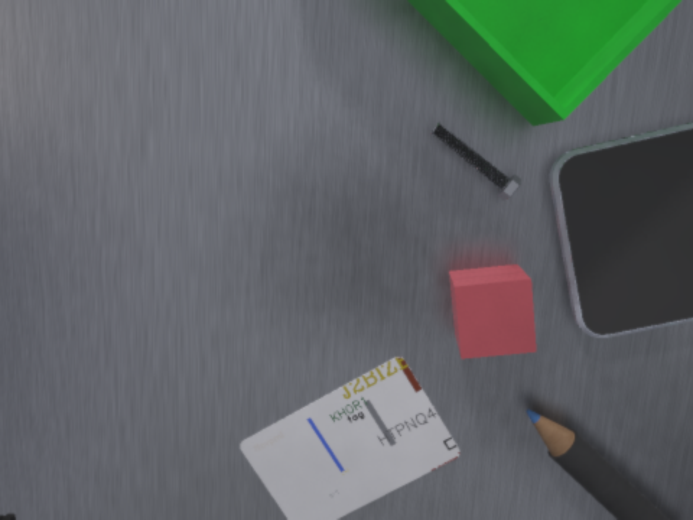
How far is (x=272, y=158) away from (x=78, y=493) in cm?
18.3

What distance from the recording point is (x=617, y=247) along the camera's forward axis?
8.66 inches

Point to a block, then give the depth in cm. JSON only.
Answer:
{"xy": [493, 311], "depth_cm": 21.0}

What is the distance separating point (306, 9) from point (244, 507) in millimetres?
220

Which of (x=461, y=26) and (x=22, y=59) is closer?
(x=461, y=26)

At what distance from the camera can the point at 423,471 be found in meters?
0.254

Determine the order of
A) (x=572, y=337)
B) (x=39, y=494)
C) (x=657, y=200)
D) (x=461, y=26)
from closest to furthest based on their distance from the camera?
(x=461, y=26) → (x=657, y=200) → (x=572, y=337) → (x=39, y=494)

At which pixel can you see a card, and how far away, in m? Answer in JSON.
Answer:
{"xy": [351, 445], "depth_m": 0.255}

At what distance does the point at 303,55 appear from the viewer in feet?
0.745

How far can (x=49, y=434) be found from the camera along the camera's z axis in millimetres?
271

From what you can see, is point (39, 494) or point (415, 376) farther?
point (39, 494)

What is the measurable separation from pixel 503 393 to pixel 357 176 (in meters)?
0.112

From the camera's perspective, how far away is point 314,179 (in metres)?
0.236

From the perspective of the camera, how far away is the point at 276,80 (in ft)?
0.755

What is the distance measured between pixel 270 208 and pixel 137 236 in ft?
0.194

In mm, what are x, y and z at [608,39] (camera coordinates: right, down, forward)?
(99, -84, 211)

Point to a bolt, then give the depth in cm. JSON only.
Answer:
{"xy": [480, 163], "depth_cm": 22.1}

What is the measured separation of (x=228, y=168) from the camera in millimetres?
239

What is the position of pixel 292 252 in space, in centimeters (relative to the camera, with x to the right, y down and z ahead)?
(-2.3, -0.3, 24.3)

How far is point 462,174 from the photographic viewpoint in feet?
0.751

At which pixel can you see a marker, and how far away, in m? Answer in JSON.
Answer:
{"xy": [594, 471], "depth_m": 0.231}
